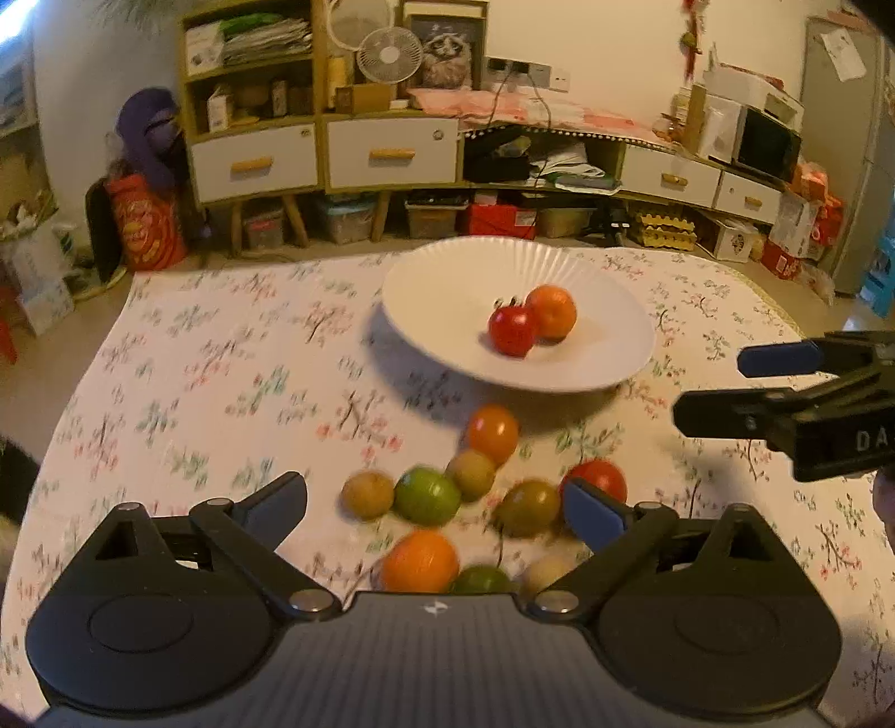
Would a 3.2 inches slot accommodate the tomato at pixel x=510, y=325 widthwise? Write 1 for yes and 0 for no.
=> 1
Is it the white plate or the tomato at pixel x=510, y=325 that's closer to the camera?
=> The tomato.
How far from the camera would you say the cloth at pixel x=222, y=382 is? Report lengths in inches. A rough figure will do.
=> 11 inches.
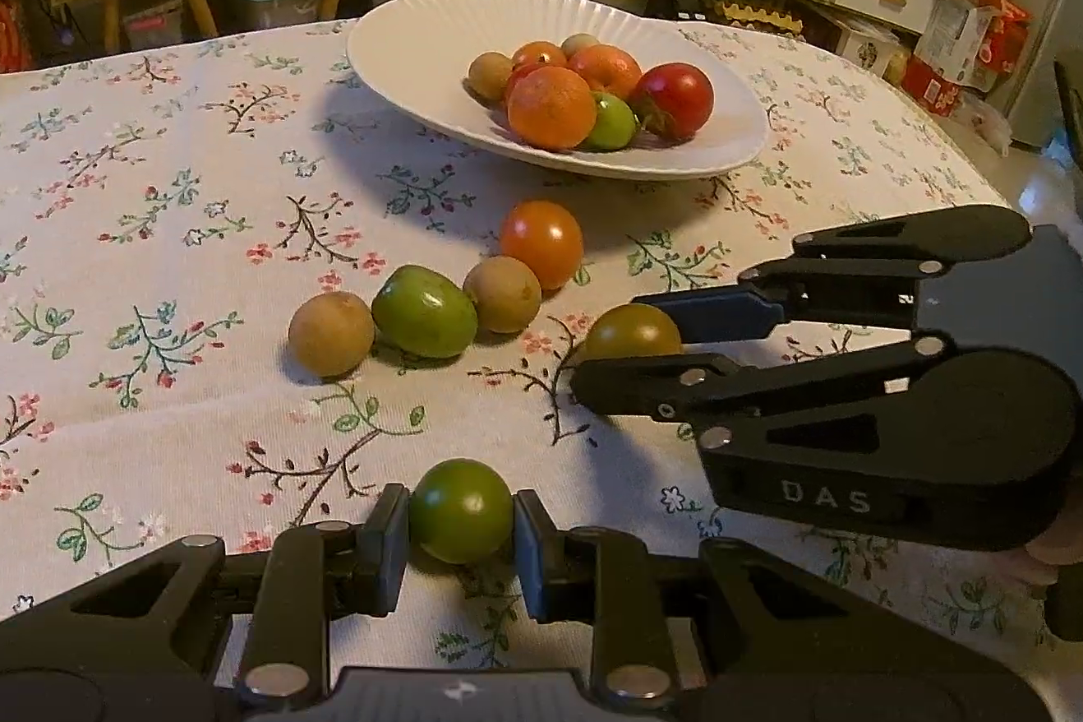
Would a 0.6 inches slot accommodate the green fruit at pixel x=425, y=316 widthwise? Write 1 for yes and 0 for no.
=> 0
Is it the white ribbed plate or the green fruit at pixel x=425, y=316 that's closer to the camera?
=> The green fruit.
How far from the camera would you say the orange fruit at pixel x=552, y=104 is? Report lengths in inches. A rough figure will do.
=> 9 inches.
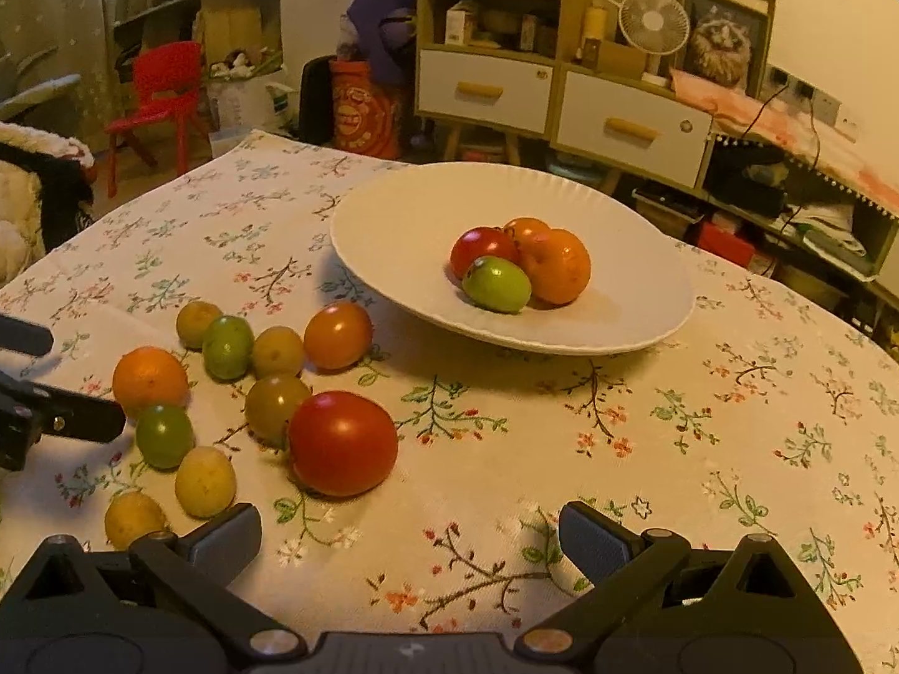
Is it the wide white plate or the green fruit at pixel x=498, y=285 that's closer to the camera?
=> The green fruit.
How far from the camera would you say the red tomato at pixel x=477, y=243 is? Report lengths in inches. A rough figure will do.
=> 10 inches.
